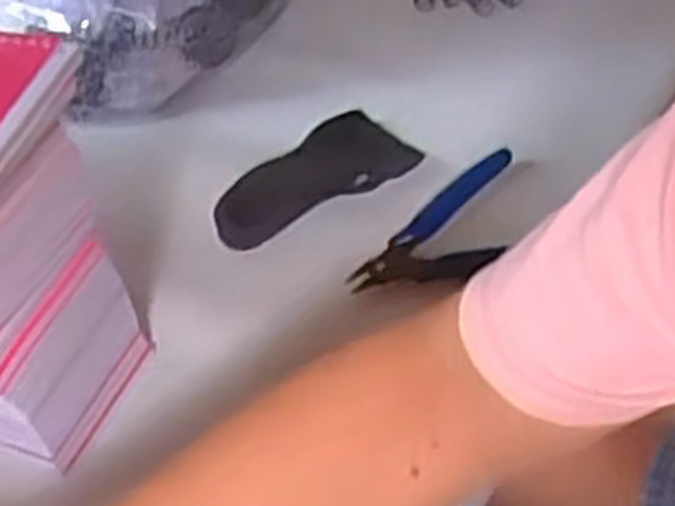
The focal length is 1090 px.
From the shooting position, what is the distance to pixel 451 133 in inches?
24.43

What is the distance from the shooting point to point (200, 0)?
0.606 m

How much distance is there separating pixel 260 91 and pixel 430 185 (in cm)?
14.0

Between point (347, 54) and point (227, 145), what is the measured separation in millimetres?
101

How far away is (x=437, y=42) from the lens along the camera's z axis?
682 millimetres

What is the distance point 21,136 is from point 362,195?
9.13 inches

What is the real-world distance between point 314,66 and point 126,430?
27.6cm

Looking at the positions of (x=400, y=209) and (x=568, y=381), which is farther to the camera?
(x=400, y=209)

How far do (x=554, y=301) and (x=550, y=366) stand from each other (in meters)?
0.020

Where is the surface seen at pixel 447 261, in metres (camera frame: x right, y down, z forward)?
(0.055, 0.004, 0.545)

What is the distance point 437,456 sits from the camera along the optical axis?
372 mm

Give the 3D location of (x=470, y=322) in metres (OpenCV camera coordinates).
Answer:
(0.042, 0.022, 0.348)

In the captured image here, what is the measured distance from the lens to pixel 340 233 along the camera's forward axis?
570 mm

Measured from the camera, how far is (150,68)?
2.073ft

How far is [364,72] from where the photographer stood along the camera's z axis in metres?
0.664

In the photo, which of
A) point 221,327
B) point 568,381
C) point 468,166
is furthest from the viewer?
point 468,166

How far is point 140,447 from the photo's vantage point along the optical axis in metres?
0.492

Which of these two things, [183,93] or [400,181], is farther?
[183,93]

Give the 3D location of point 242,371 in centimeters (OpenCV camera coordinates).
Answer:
(-4.5, 5.6, 51.9)

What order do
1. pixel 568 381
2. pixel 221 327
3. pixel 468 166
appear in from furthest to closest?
pixel 468 166 > pixel 221 327 > pixel 568 381

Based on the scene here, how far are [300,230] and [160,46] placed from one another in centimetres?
14.4

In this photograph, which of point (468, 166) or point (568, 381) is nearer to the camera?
point (568, 381)

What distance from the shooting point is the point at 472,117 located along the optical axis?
2.069ft
